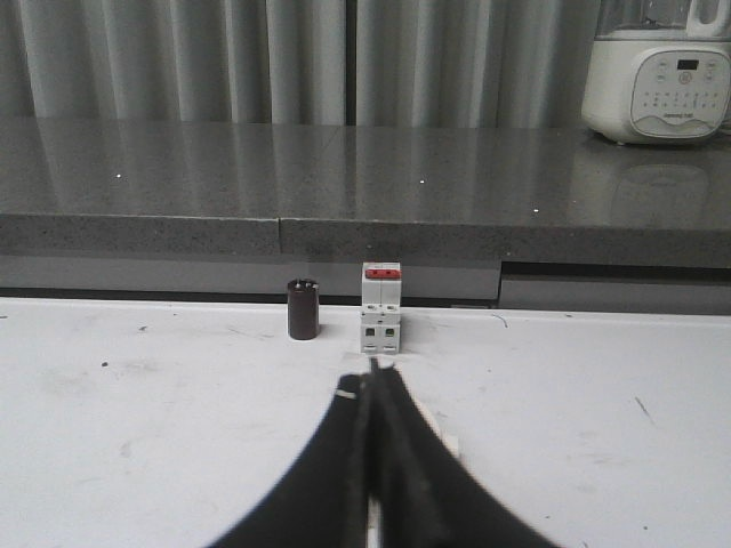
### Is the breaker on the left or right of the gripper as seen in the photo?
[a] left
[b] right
b

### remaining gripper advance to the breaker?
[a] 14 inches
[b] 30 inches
a

